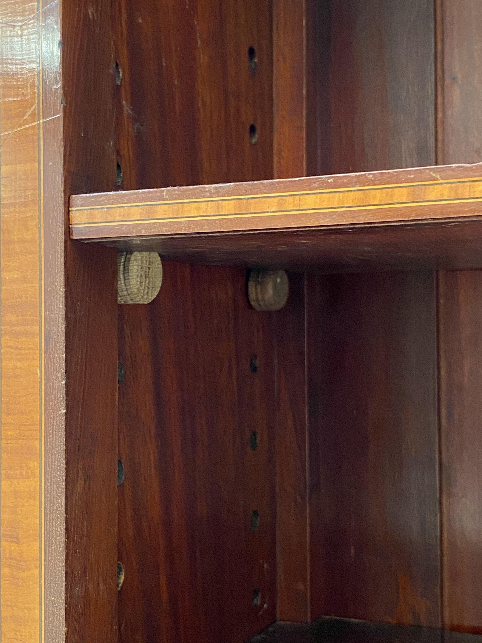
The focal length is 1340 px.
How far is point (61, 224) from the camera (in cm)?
48.3
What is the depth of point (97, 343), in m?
0.497
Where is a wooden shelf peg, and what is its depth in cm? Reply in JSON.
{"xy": [138, 277], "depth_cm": 51.0}
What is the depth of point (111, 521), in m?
0.504
